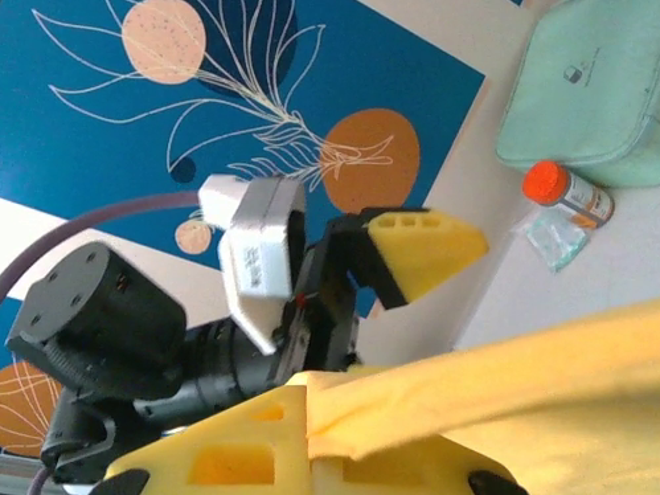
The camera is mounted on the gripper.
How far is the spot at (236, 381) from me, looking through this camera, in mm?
It's roughly 261 mm from the lens.
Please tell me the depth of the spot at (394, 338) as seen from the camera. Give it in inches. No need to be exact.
Roughly 34 in.
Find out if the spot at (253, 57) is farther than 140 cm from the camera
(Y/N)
N
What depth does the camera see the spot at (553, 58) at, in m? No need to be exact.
0.72 m from the camera.
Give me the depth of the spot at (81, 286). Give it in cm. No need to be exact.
Its depth is about 23 cm.
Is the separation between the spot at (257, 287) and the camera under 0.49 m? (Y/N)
Y
